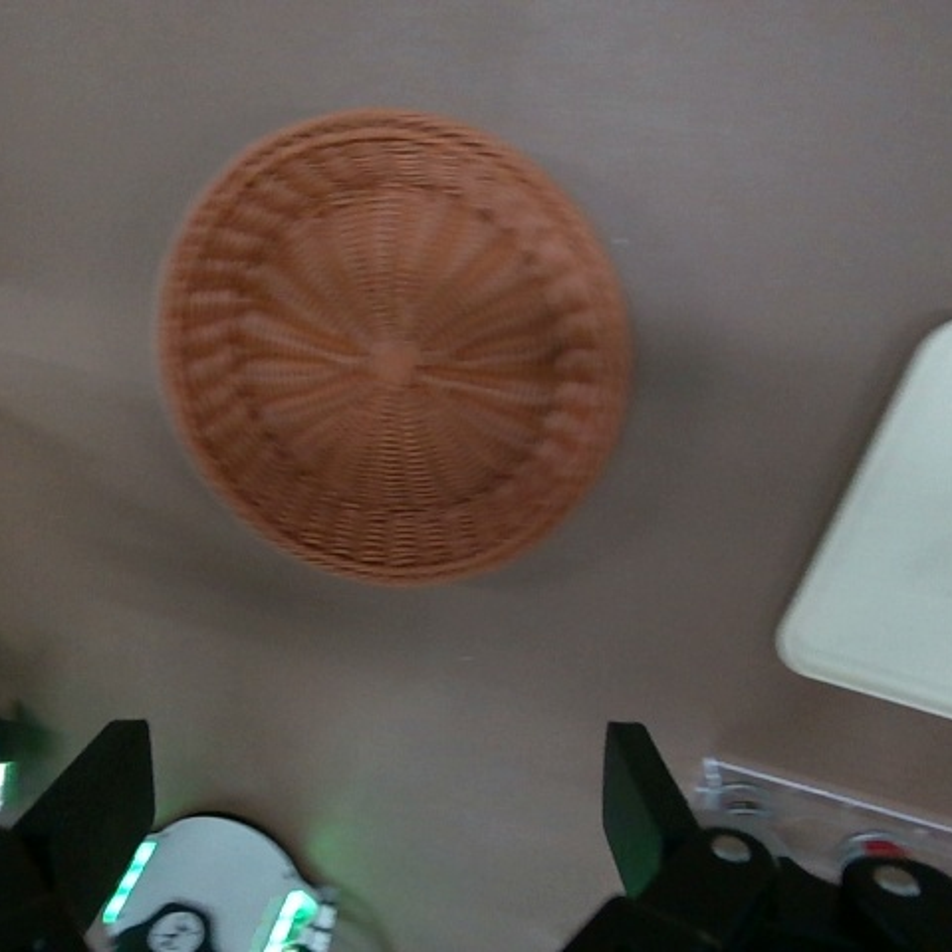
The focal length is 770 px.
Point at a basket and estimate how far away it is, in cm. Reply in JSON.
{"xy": [393, 346], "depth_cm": 50.9}
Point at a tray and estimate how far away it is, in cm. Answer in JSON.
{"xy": [941, 538], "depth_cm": 50.4}
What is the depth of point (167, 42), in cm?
47.7
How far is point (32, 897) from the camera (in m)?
0.092
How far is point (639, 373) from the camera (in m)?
0.500
